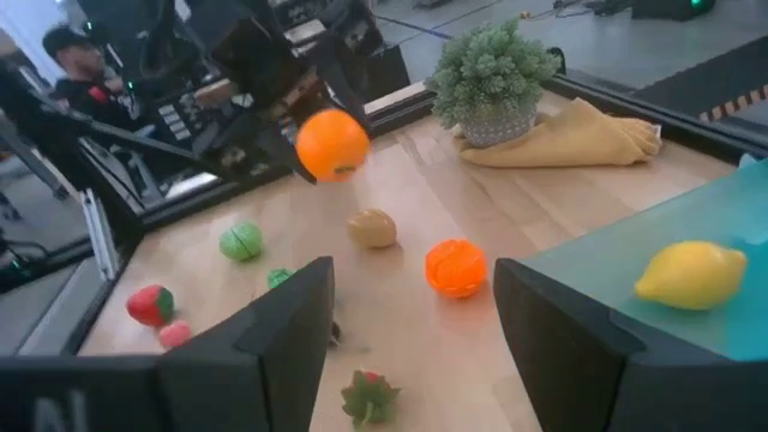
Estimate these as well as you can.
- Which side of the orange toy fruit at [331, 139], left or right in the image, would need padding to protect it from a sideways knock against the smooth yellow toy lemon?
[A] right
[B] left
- [A] right
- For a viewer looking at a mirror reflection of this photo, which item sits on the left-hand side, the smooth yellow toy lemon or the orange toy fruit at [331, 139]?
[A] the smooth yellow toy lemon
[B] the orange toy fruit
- [A] the smooth yellow toy lemon
